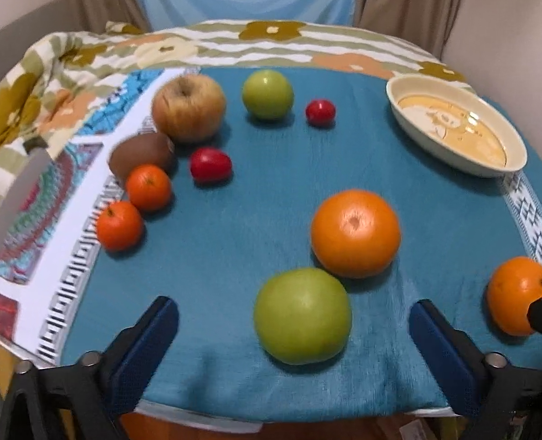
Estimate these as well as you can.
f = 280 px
How far from the green apple near (302,315) is the spot at (91,296)?
Options: 31.5 cm | 131.4 cm | 64.3 cm | 15.4 cm
Answer: 15.4 cm
please estimate depth for the green apple near (302,315)
Options: 12.3 cm | 18.9 cm
Answer: 12.3 cm
Please determine how far apart the spot at (308,32) and the spot at (308,55) are.
Options: 158.0 cm | 25.1 cm | 46.4 cm | 85.6 cm
Answer: 25.1 cm
Depth of the spot at (91,296) from the viewer?
Options: 8.0 cm | 16.9 cm
Answer: 16.9 cm
Need depth of the spot at (308,32) from the camera.
Options: 372.9 cm | 96.3 cm | 49.0 cm | 189.5 cm
Answer: 96.3 cm
